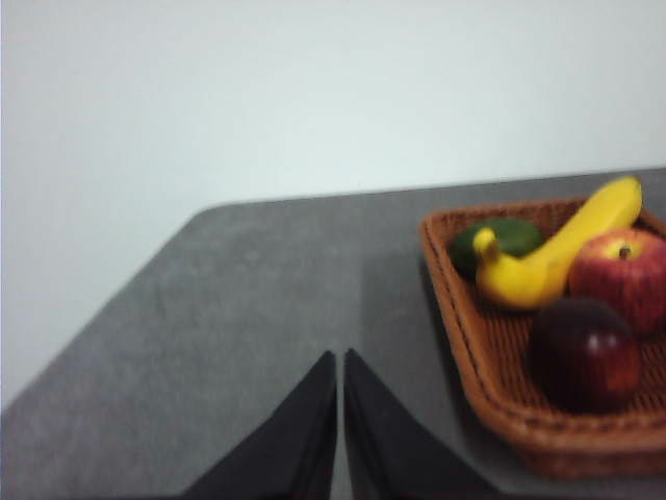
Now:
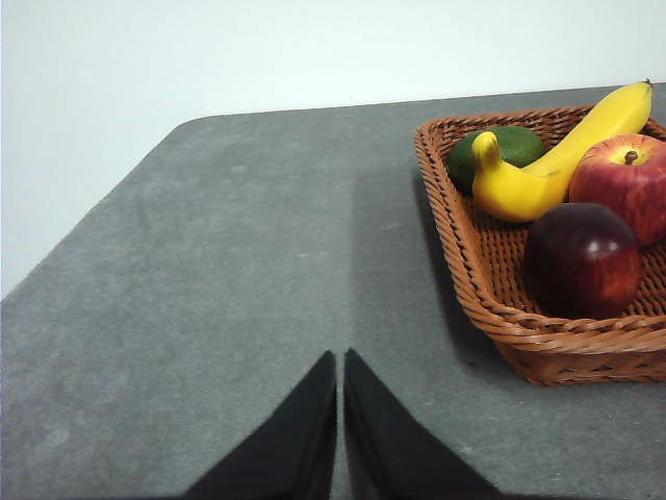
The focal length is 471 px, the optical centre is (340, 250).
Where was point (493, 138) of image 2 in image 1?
[492, 236]
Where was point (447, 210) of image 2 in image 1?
[452, 304]
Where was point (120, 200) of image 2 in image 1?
[139, 287]
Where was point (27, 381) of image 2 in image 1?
[44, 474]
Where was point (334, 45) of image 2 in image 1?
[343, 139]
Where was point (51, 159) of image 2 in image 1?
[73, 244]
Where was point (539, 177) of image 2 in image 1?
[539, 268]
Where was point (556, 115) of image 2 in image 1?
[553, 207]
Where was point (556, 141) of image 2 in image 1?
[553, 232]
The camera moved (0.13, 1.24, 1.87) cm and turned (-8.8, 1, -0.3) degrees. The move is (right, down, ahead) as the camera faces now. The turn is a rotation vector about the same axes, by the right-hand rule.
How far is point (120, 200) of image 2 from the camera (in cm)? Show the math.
Match in image 1: (139, 287)
Lens distortion: small
With the camera's turn undone = (139, 287) rotated by (8.8, -1, 0.3) degrees = (129, 213)
Disparity in y = 213 - 200 = 13 px
Pixels from centre = 213 - 250 = -37 px
Depth = (focal length * move down - pixels from centre * move ahead) / disparity = (471 * 1.24 - (-37) * 1.87) / 13 = (584.04 - (-69.19)) / 13 = 653.23 / 13 = 50.2 cm
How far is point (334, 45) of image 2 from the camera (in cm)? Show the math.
Match in image 1: (343, 139)
Lens distortion: small
With the camera's turn undone = (343, 139) rotated by (8.8, -1, 0.3) degrees = (336, 59)
Disparity in y = 59 - 45 = 14 px
Pixels from centre = 59 - 250 = -191 px
Depth = (focal length * move down - pixels from centre * move ahead) / disparity = (471 * 1.24 - (-191) * 1.87) / 14 = (584.04 - (-357.17)) / 14 = 941.21 / 14 = 67.2 cm
